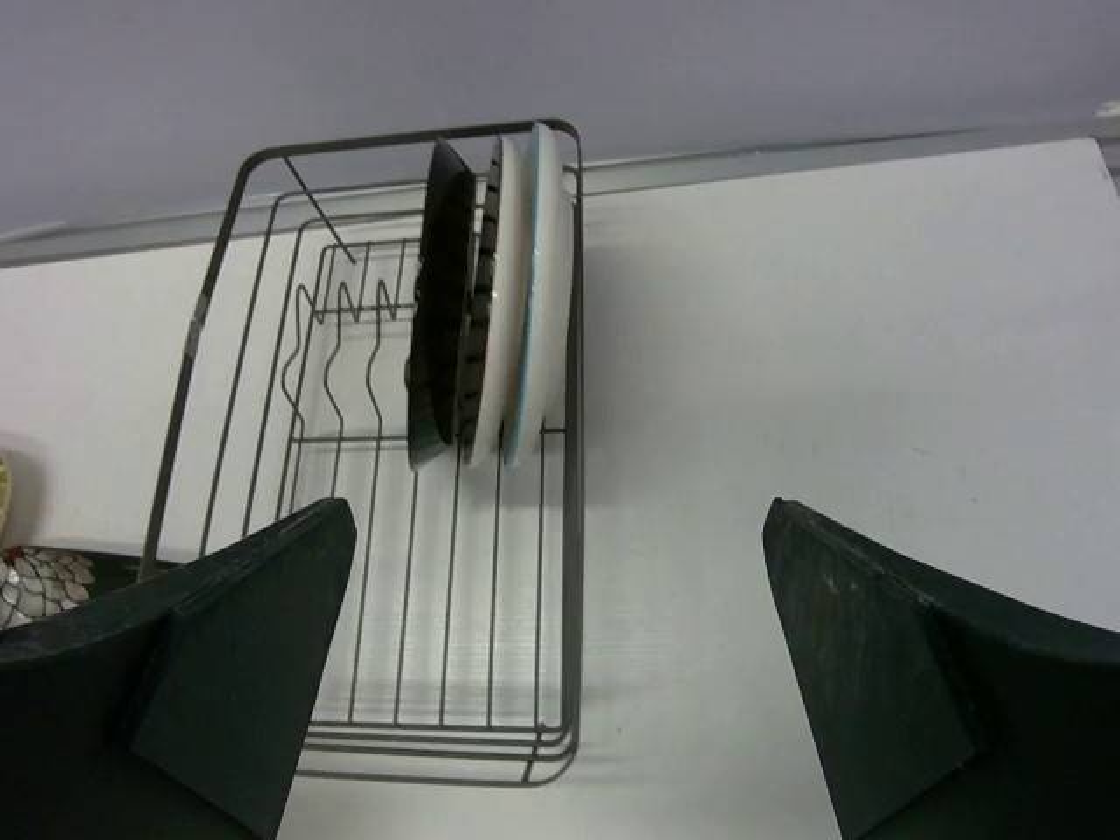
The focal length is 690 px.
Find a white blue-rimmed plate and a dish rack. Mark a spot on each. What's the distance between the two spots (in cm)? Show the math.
White blue-rimmed plate: at (550, 258), depth ≈ 32.7 cm
Dish rack: at (452, 669), depth ≈ 44.8 cm
Difference across the image ≈ 24.8 cm
Depth difference = 44.8 − 32.7 = 12.1 cm
Straight-line distance = √(difference across the image² + depth difference²) = √(24.8² + 12.1²) = 27.6 cm
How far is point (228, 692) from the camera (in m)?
0.096
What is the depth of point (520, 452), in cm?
37.8
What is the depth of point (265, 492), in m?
0.518
